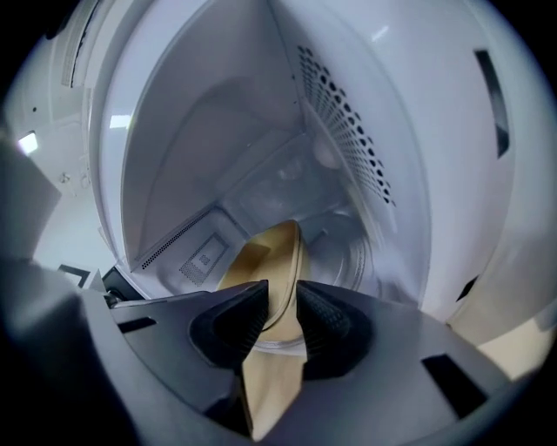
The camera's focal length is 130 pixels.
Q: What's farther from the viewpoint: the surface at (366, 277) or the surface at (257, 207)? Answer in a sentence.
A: The surface at (257, 207), it's more distant.
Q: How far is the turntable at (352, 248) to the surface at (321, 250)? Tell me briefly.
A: 5.0 centimeters or so.
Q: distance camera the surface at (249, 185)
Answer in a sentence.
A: I'd estimate 29.5 centimeters.
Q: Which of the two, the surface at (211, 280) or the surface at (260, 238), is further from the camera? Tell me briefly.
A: The surface at (211, 280), by depth.
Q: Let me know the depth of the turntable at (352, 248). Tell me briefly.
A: Roughly 16.4 centimeters from the viewpoint.
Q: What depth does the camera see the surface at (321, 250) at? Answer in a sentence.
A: The camera is 20.1 centimeters from the surface at (321, 250).
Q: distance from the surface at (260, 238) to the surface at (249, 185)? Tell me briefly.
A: Roughly 15.2 centimeters in a straight line.
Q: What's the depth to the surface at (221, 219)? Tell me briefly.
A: Looks like 34.6 centimeters.
